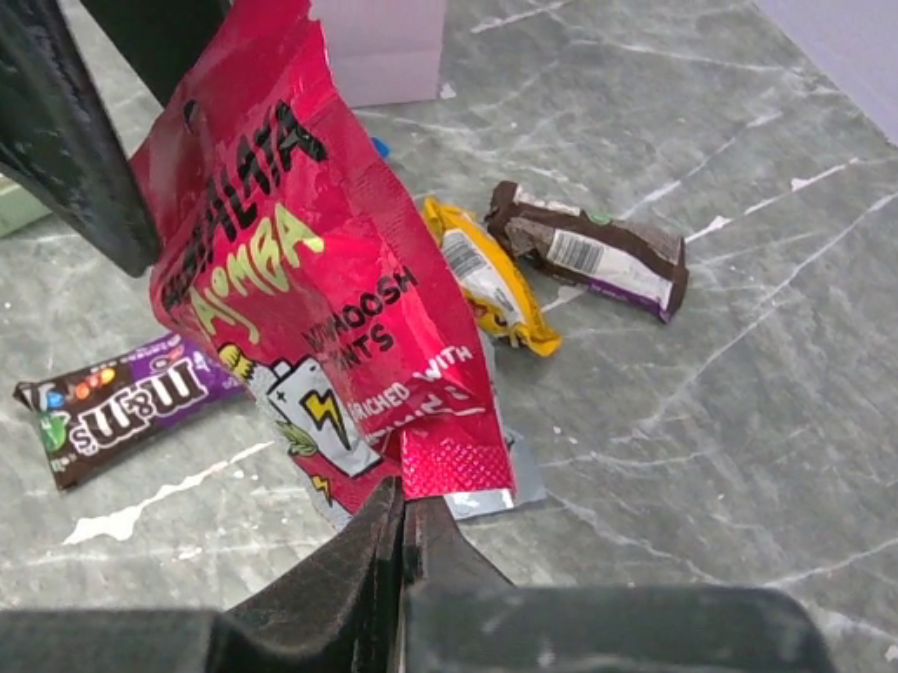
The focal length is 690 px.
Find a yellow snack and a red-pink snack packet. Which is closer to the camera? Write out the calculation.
Yellow snack: pixel (495, 286), depth ≈ 37.5 cm
Red-pink snack packet: pixel (301, 266), depth ≈ 11.9 cm
Comparison: 11.9 < 37.5
Closer: red-pink snack packet
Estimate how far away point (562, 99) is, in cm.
48.4
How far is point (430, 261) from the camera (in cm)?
11.6
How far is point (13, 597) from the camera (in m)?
0.34
